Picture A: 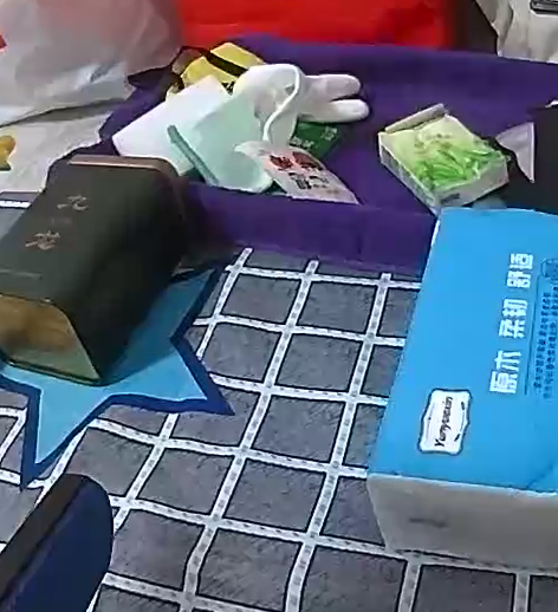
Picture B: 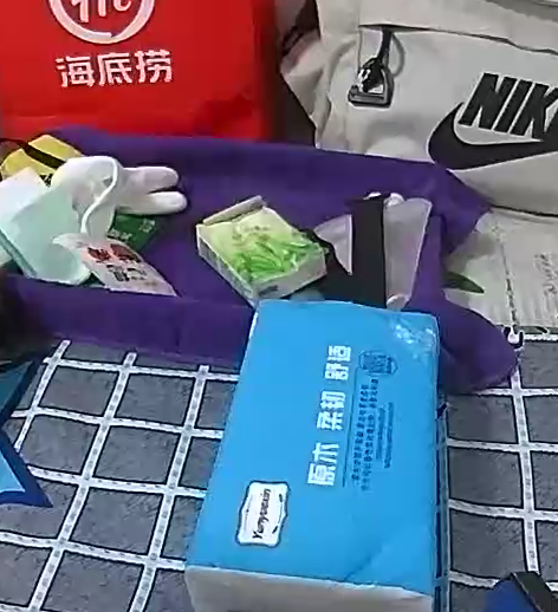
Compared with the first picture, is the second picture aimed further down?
No.
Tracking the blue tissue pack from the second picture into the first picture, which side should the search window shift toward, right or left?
Right.
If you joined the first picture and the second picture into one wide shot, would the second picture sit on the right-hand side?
Yes.
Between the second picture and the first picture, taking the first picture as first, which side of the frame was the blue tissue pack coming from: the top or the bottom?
The top.
